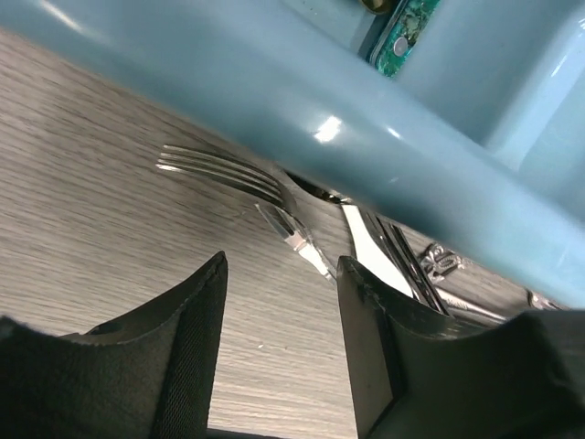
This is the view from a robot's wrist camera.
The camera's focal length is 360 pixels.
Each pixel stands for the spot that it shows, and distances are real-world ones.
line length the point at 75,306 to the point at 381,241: 13.7 cm
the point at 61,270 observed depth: 13.9 cm
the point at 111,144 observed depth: 12.9 cm
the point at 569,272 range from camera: 8.1 cm
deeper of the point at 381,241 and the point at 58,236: the point at 381,241
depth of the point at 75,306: 14.7 cm
